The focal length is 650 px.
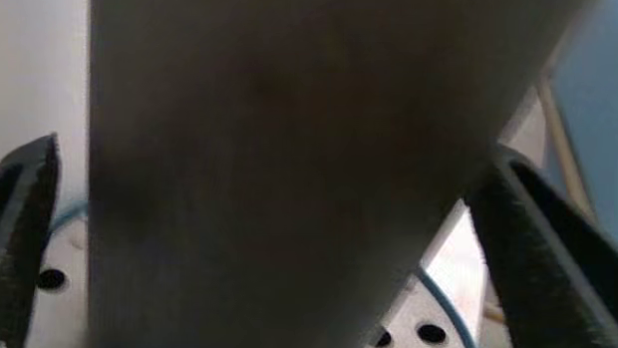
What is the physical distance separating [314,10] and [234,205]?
0.034m

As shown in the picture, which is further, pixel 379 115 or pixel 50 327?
pixel 50 327

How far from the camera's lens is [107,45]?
95 mm

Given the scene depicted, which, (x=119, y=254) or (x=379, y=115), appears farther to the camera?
(x=119, y=254)

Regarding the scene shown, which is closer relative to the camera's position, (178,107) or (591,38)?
(178,107)

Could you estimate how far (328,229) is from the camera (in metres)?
0.101

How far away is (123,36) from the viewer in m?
0.092

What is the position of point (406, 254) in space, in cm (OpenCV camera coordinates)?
(1.6, 1.4, 11.3)

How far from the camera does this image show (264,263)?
0.345 ft

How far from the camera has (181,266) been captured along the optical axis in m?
0.109

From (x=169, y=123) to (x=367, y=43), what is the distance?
0.103ft

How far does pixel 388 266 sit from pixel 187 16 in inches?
2.16

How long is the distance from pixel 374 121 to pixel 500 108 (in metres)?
0.021

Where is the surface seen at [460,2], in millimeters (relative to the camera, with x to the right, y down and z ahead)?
(17, -19, 78)

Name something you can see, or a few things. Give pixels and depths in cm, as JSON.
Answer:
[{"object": "cup", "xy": [298, 148], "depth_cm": 9.0}]

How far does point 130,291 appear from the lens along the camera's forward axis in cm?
12.1

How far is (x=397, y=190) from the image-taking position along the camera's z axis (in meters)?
0.099

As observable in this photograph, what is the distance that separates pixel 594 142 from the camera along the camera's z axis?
74.7cm
